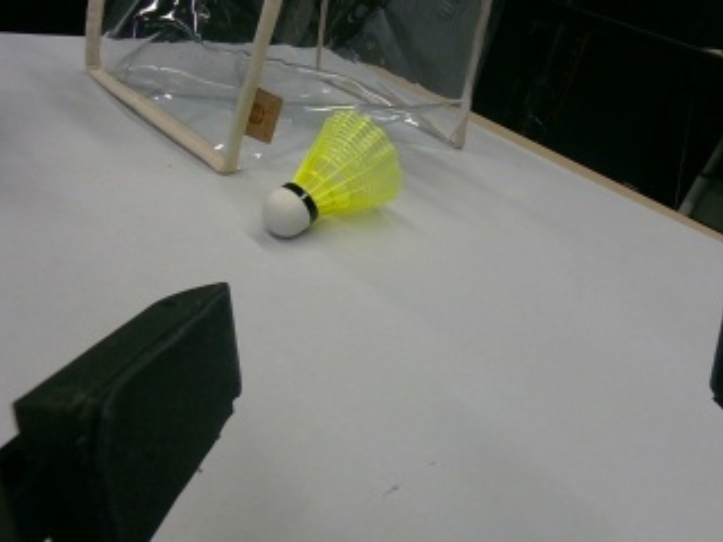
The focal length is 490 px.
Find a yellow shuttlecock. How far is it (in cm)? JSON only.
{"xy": [349, 172], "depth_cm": 28.3}
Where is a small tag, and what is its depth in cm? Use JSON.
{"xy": [265, 109], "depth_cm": 31.4}
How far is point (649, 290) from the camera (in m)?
0.326
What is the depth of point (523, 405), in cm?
21.5
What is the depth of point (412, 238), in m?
0.309
